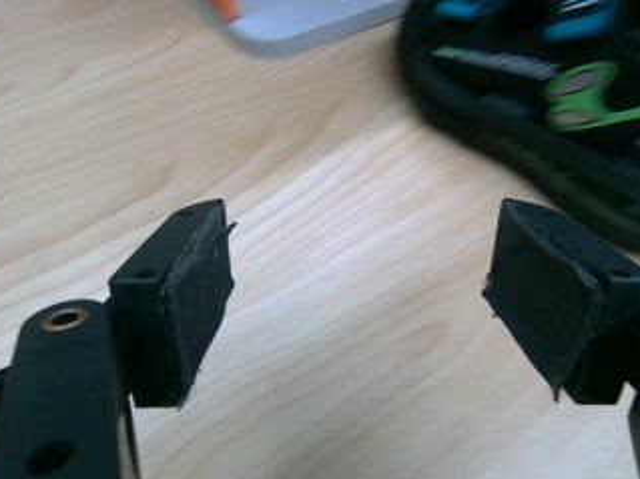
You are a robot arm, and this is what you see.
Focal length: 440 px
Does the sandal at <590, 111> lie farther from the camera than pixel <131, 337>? yes
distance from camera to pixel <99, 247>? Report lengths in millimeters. about 177 mm
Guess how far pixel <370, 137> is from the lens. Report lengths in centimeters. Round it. about 22 cm
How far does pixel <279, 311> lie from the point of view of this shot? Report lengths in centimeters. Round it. about 16 cm
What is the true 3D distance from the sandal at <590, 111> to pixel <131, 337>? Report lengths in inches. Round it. about 7 in
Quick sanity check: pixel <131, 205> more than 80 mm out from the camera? yes
